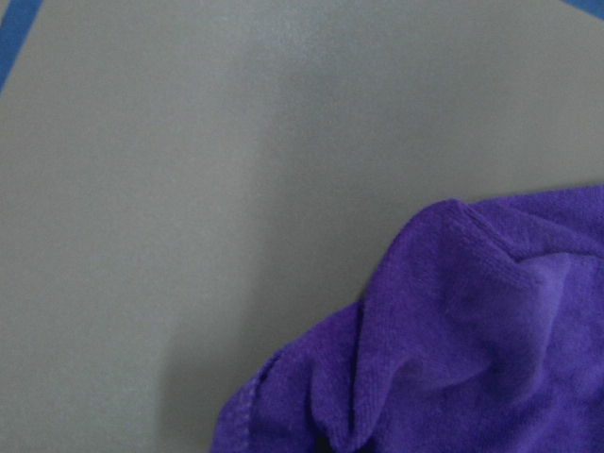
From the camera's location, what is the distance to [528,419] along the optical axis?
0.528 feet

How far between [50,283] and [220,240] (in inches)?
2.34

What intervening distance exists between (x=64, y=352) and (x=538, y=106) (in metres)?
0.209

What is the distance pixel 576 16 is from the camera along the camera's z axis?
19.3 cm

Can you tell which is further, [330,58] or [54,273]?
[330,58]

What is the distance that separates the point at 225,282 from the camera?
160 millimetres

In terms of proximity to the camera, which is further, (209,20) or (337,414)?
(209,20)

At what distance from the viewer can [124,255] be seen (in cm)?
15.5

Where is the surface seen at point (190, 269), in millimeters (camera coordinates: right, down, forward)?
(-41, 16, 158)

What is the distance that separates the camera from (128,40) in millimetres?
161

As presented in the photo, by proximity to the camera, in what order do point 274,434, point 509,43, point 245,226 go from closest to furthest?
point 274,434 < point 245,226 < point 509,43

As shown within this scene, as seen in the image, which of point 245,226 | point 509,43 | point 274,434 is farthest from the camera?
point 509,43

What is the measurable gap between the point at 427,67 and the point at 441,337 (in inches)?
4.25

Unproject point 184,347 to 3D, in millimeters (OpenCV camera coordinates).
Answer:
(-42, 44, 156)

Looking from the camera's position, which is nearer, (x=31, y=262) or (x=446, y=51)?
(x=31, y=262)

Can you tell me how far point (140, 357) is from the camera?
153 millimetres

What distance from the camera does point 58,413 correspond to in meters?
0.148

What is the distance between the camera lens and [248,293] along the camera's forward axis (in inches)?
6.34

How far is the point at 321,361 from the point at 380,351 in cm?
1.9

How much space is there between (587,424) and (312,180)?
139 mm

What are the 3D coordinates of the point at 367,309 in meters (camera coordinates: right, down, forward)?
(0.021, 0.028, 0.144)

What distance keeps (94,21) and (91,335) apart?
0.373ft

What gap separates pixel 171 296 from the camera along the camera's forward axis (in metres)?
0.157
